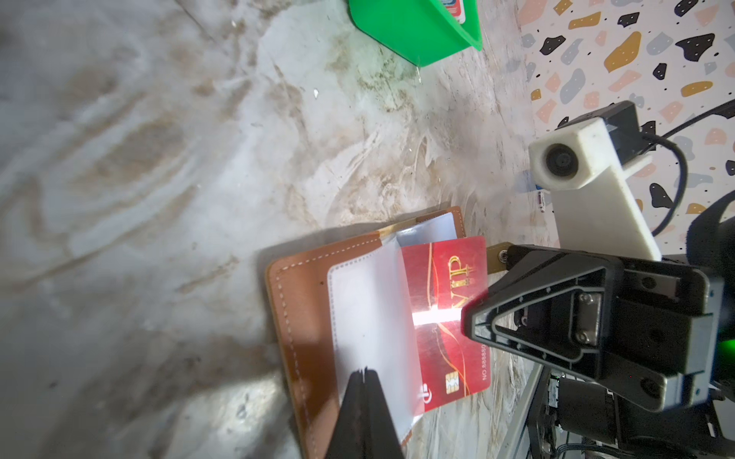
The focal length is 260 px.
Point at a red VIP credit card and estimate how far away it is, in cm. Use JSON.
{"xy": [445, 266], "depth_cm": 13.5}
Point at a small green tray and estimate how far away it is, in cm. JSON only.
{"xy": [414, 26], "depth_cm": 14.3}
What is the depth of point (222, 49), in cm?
8.8
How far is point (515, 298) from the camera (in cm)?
14.4
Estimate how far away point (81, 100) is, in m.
0.062
